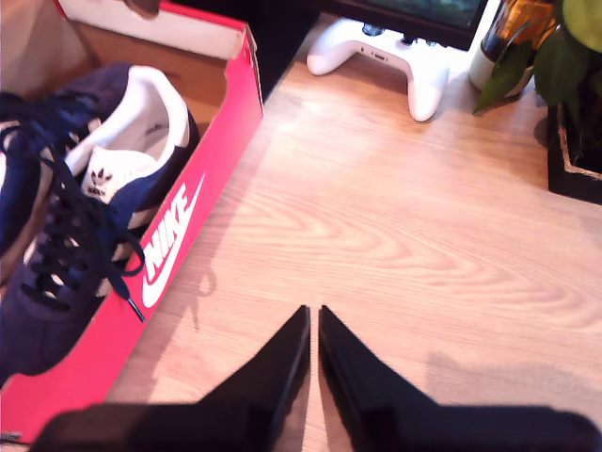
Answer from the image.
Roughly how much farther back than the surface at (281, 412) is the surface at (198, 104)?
The surface at (198, 104) is 37.8 cm farther back.
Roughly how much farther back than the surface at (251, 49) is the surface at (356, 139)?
The surface at (356, 139) is 7.4 cm farther back.
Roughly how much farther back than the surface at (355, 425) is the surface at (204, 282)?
The surface at (204, 282) is 29.7 cm farther back.
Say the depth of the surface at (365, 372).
It's about 9.0 cm away.
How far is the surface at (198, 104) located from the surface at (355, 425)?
The distance is about 43.3 cm.
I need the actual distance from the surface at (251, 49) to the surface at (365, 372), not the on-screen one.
Just about 35.1 cm.
